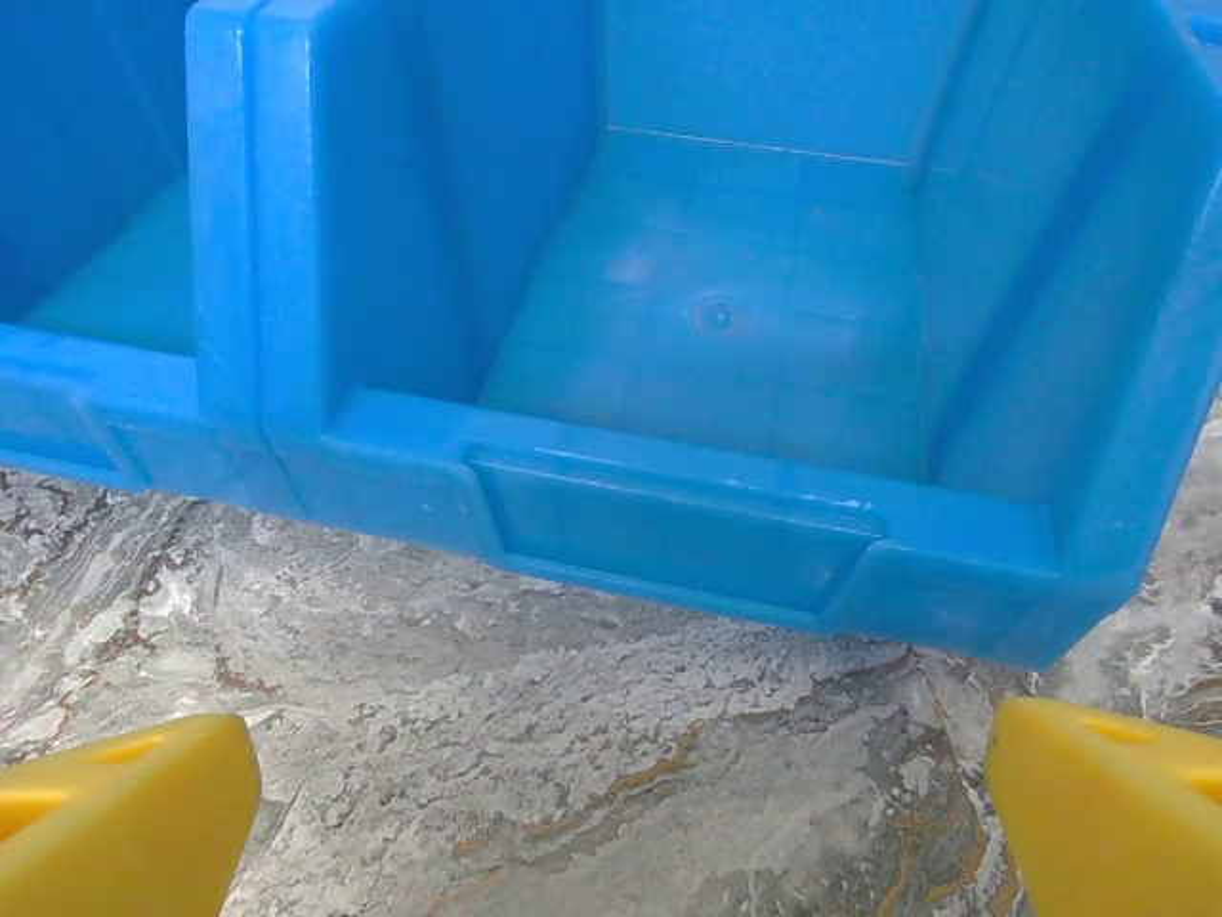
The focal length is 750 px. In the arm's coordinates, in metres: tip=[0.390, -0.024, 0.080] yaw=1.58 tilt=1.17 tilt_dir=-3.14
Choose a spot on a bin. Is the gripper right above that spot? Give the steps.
Bin: pixel (795, 314)
Going straight down, the gripper lands at: (619, 869)
Offset right in the picture: about 0.059 m
Offset up in the picture: about 0.156 m
Picture right, in the arm's axes = (cos(yaw), sin(yaw)) = (cos(1.58), sin(1.58)) = (-0.009, 1.000)
Picture up, in the arm's axes = (-sin(yaw), cos(yaw)) = (-1.000, -0.009)
Move = offset right * picture right + offset up * picture up = 0.059 * (-0.009, 1.000) + 0.156 * (-1.000, -0.009) = (-0.157, 0.058) m
Goal = tip + move = (0.390, -0.024) + (-0.157, 0.058) = (0.233, 0.034) m
Length of the move = sqrt((-0.157)^2 + 0.058^2) = 0.167 m
Lined up (within 0.02 m)? 0.167 >= 0.02, so no
